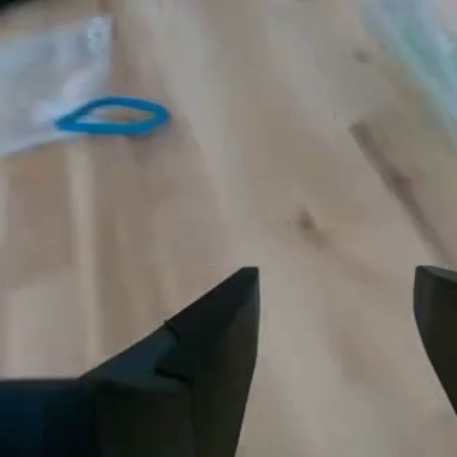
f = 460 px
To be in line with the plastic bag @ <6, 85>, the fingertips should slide 0.25 meters left.
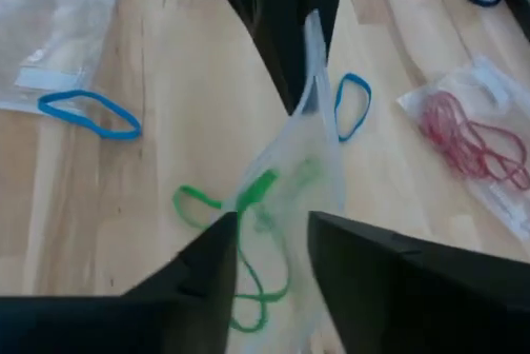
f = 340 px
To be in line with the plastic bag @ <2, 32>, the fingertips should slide 0.21 meters left.
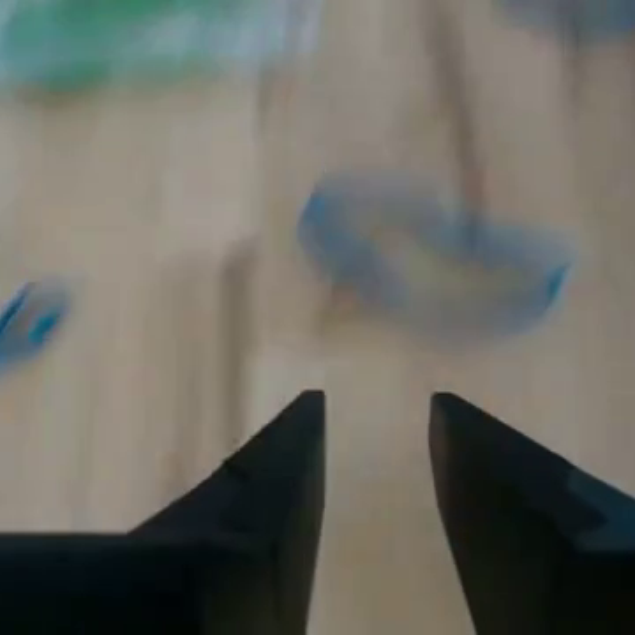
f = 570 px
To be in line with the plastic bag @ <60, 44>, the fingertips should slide 0.11 meters left.
